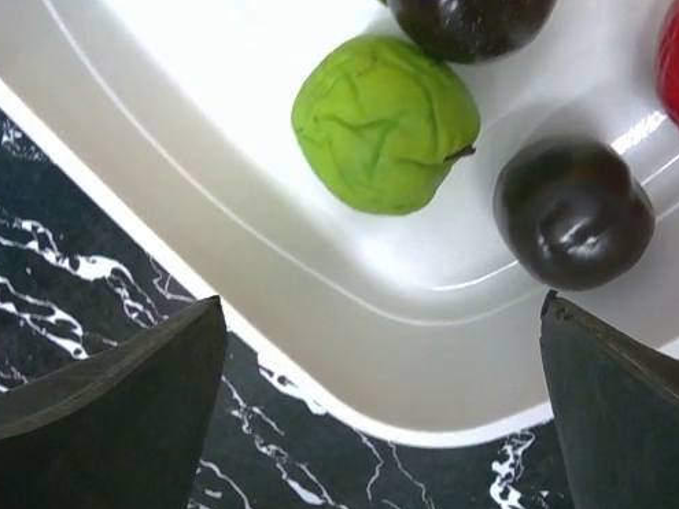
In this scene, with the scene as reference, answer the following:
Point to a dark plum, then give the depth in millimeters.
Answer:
(572,213), 213 millimeters

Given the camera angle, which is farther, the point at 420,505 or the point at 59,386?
the point at 420,505

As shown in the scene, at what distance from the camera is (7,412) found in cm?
8.2

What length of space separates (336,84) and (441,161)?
0.153 ft

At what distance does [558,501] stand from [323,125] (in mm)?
267

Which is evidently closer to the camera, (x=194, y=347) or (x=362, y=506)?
(x=194, y=347)

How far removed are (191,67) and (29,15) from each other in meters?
0.066

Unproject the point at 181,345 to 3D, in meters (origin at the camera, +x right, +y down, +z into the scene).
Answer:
(-0.030, 0.018, 0.120)

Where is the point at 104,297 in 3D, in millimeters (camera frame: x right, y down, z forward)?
(-134, 24, 355)

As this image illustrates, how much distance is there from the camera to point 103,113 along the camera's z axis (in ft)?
0.805

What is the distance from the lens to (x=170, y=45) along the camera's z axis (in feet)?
0.909

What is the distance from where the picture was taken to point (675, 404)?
0.080m

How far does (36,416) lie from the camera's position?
0.260ft

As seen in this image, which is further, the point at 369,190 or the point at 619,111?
the point at 619,111

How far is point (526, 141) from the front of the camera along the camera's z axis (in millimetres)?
257

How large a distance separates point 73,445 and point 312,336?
0.175 metres

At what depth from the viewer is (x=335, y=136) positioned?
0.699ft

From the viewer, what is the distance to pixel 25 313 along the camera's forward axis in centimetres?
37.4

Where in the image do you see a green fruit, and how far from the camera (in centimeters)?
[383, 124], 20.4 centimeters
